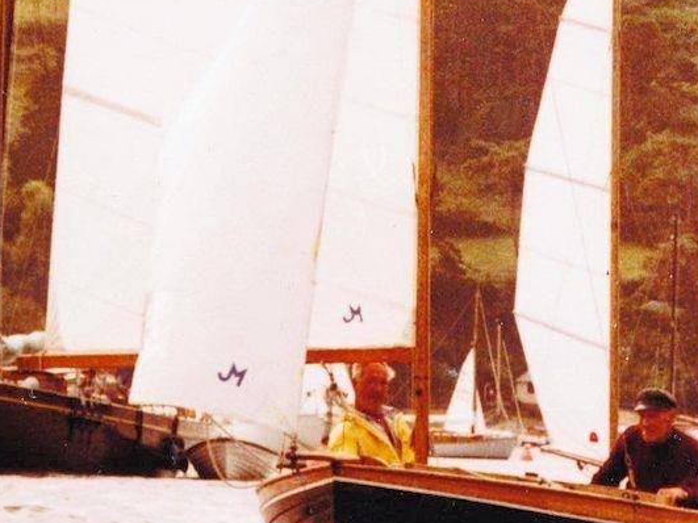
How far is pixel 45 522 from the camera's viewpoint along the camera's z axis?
94.8ft

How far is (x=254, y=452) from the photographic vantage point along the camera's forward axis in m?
41.8

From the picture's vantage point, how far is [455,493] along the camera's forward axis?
16.2m

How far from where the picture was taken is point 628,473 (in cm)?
1795

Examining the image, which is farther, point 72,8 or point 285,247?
point 72,8

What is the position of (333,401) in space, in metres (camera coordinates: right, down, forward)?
(-0.14, 1.20, 17.56)

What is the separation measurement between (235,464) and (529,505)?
27605 mm

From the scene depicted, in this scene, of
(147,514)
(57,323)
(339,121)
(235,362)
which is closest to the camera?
(235,362)

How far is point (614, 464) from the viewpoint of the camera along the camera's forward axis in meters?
18.0

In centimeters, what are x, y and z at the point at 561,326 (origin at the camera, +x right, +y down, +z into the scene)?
(306, 94, 2941)

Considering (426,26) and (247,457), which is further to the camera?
(247,457)

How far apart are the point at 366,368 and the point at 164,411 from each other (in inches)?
1118

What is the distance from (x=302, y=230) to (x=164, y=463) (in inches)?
1060

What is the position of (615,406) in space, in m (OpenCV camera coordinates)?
(3.53, 1.92, 27.02)

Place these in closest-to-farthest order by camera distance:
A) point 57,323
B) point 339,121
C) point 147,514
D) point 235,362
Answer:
point 235,362
point 339,121
point 147,514
point 57,323

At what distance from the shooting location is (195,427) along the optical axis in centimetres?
4507

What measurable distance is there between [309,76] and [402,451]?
10.9 ft

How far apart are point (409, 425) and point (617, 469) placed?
6.55 ft

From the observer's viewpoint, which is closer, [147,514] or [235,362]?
[235,362]

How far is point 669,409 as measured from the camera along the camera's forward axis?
56.9 ft

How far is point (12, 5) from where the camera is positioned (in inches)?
1740

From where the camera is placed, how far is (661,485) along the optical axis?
702 inches

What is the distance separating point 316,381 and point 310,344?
101 ft
